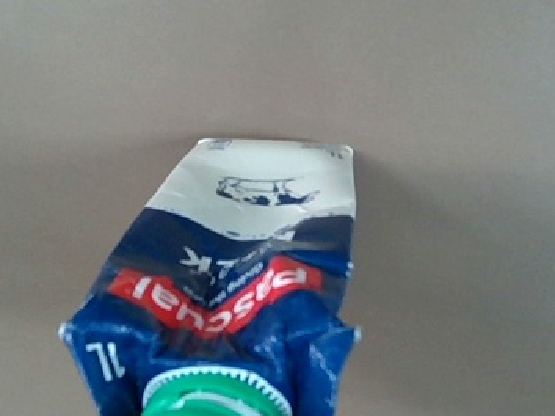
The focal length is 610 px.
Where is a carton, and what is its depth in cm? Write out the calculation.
Position in the image: (231, 324)
Endpoints: (72, 357), (347, 357)
Size in the image = 347 − 72 = 275 px
Actual size ≈ 6.0 cm
Depth = focal length × actual size / size in the image = 610 × 6.0 / 275 = 13.3 cm
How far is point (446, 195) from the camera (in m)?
0.315
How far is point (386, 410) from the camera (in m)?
0.347
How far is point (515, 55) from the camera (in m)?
0.297
